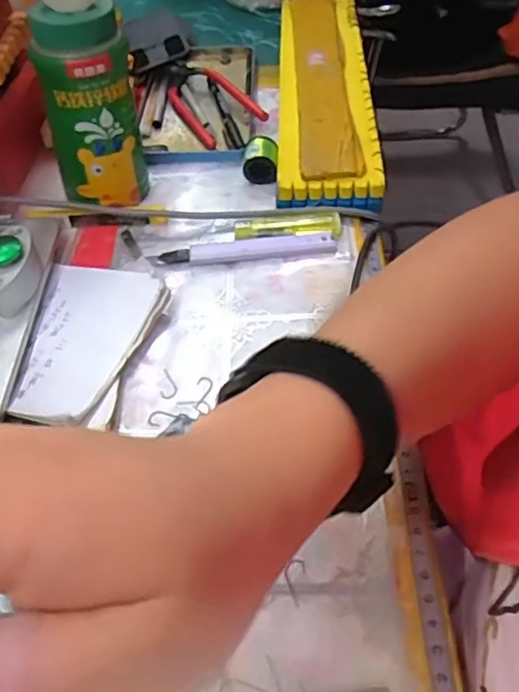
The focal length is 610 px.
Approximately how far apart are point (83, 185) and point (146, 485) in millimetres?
354

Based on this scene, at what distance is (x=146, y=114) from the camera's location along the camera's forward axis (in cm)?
55.0

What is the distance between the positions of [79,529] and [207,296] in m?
0.30

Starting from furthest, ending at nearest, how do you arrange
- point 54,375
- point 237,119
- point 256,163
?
point 237,119 > point 256,163 > point 54,375

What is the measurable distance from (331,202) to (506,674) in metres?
0.30

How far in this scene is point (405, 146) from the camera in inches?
61.16

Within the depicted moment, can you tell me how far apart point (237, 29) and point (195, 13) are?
6.9cm

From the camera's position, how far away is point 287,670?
0.919ft

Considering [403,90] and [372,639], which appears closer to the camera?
[372,639]

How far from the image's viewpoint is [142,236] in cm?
45.4

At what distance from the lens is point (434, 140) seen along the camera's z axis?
1537 mm

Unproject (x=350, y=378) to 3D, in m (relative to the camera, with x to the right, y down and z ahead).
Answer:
(0.031, 0.011, 0.215)

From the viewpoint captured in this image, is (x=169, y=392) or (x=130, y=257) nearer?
(x=169, y=392)

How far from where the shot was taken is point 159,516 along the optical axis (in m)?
0.14

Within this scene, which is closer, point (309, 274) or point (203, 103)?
point (309, 274)

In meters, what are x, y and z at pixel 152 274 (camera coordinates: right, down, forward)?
(-0.071, -0.049, 0.406)

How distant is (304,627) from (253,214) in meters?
0.27

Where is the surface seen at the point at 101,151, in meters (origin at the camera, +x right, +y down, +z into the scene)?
(-0.114, -0.140, 0.425)

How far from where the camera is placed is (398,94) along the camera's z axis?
1042 mm

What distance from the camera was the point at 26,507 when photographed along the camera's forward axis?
0.12 metres

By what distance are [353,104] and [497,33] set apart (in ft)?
2.11

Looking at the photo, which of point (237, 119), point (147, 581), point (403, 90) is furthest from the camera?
point (403, 90)

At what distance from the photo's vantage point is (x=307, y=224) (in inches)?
17.65
